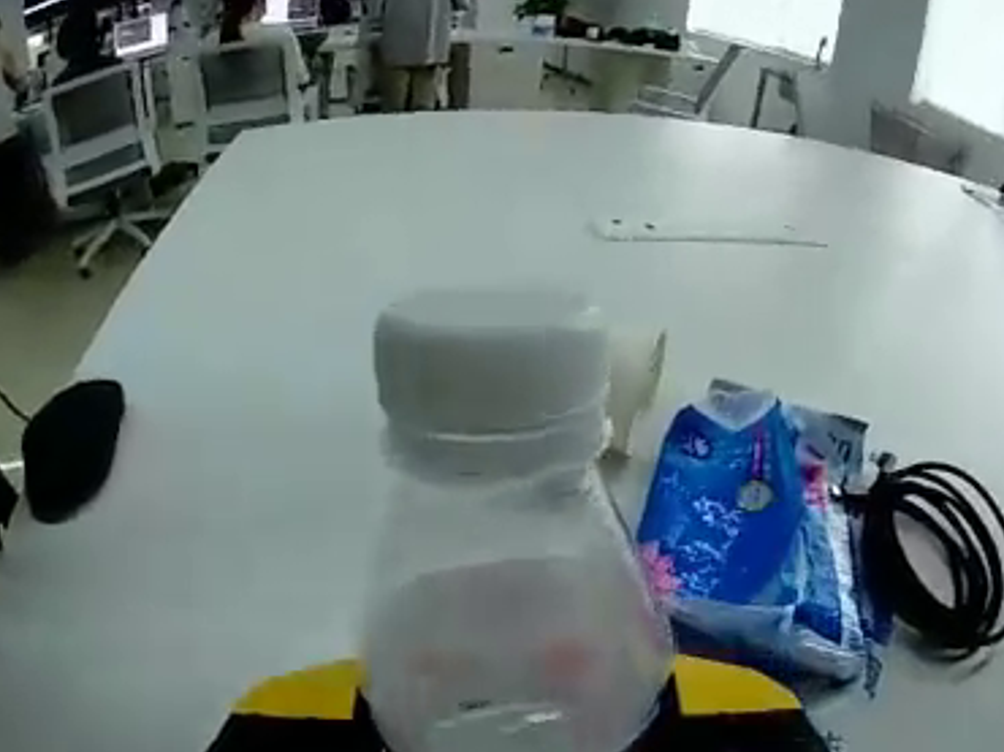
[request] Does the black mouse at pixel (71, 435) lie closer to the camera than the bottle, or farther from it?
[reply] farther
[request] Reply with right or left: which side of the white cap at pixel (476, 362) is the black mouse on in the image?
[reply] left
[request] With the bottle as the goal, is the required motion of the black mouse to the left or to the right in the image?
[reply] right
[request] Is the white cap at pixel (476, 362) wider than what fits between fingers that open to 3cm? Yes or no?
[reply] no
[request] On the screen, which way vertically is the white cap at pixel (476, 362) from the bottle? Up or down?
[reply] up
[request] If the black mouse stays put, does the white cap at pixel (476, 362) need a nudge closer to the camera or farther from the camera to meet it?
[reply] farther
